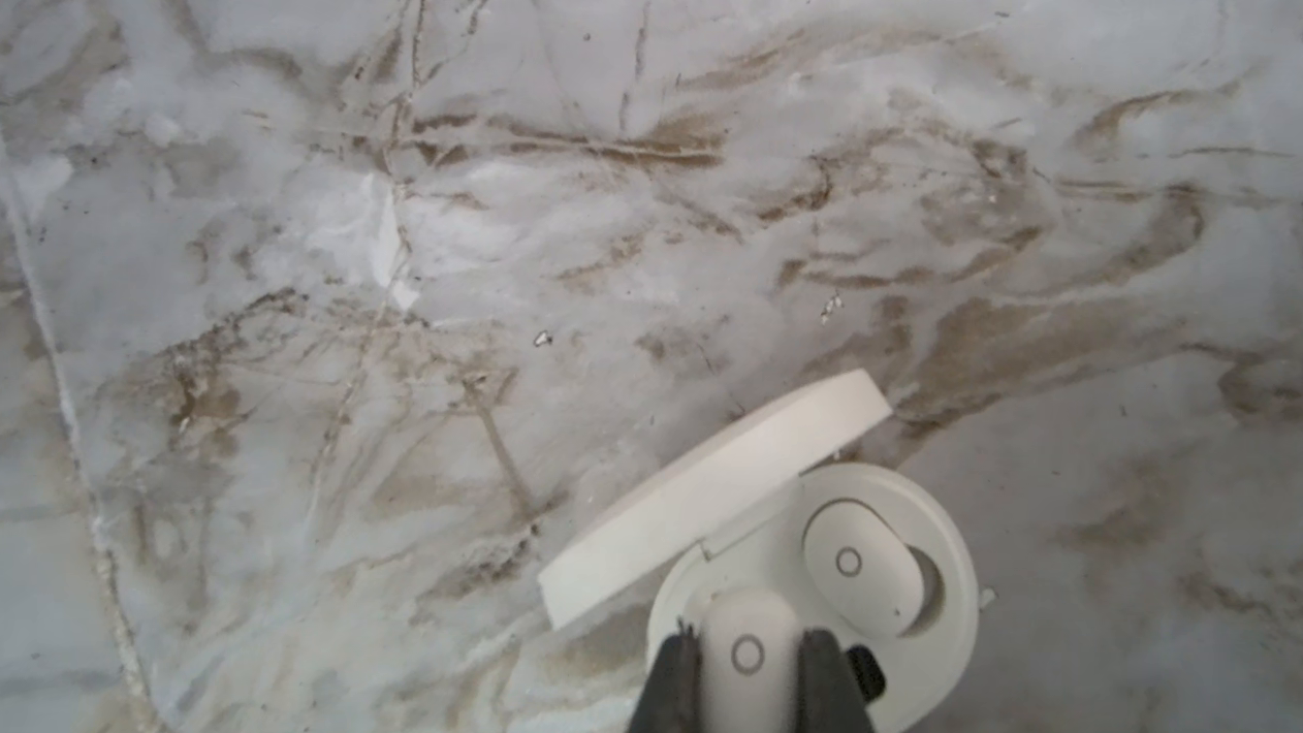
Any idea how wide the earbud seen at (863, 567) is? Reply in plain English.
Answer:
I'd estimate 0.015 meters.
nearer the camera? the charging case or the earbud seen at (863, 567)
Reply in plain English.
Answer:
The charging case is in front.
